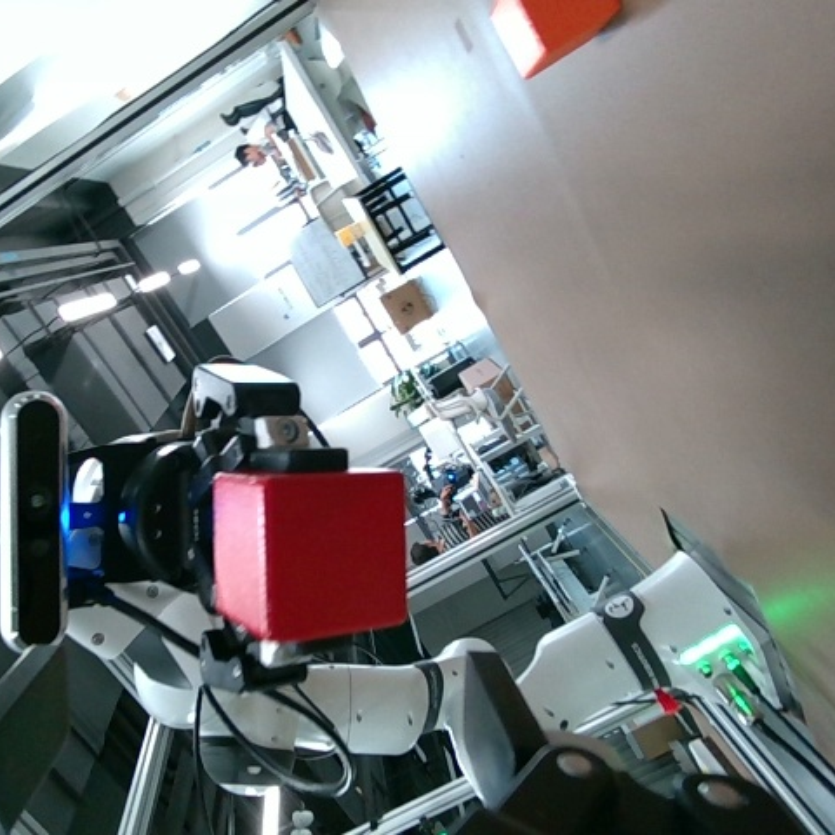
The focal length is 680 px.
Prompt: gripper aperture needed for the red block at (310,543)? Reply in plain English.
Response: Measured across, the red block at (310,543) comes to 66 mm.

